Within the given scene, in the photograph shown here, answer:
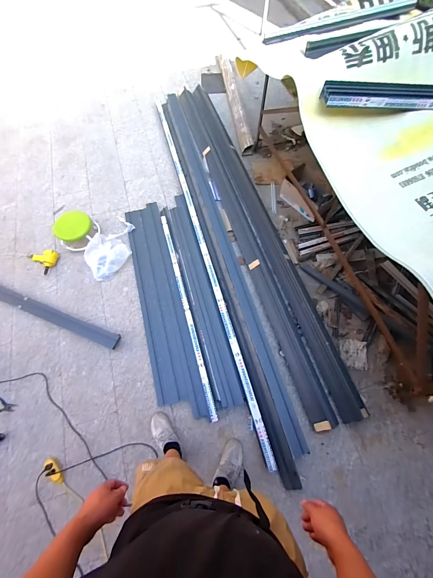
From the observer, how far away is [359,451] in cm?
136.8

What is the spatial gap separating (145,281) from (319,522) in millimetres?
1471

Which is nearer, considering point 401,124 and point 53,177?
point 401,124

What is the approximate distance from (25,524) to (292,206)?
8.244ft

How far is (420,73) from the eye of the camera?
1302 mm

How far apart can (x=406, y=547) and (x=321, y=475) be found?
1.533ft

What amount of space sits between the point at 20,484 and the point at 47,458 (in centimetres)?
16.5

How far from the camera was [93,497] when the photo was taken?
1.836 ft

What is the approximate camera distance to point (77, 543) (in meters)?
0.485

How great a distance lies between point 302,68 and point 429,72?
2.096 ft

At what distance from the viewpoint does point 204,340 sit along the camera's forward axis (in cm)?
152.6

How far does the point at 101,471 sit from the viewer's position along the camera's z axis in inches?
52.92

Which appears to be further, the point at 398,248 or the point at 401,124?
the point at 401,124

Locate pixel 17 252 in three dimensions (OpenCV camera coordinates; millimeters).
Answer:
(-1465, -268, 1879)

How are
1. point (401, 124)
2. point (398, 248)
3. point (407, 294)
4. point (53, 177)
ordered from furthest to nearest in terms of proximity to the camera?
point (53, 177)
point (407, 294)
point (401, 124)
point (398, 248)

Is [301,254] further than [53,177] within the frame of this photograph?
No

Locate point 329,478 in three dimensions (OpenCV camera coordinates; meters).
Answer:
(0.587, 0.986, 1.332)

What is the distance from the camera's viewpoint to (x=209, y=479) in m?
1.337

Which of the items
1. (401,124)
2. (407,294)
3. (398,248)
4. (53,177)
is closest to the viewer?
(398,248)

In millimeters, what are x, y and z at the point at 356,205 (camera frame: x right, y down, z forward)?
(636, -381, 1163)

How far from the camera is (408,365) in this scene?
4.317 feet

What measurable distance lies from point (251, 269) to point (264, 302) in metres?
0.253

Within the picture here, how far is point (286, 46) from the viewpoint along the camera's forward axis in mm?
1715
